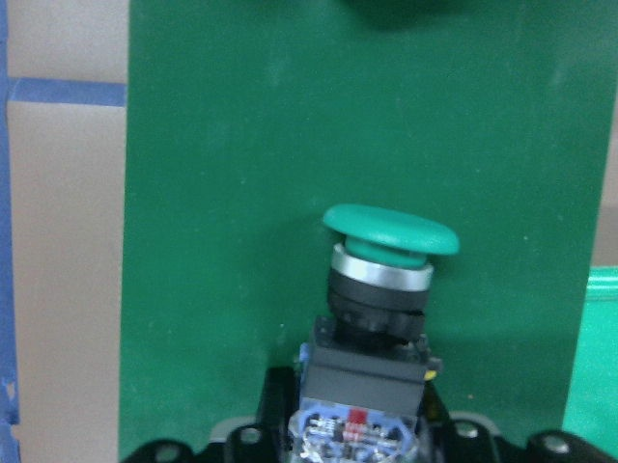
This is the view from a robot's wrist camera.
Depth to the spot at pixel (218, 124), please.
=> 0.132 m.
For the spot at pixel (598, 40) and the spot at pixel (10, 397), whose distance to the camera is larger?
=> The spot at pixel (10, 397).
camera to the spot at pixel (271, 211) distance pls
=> 0.132 m.
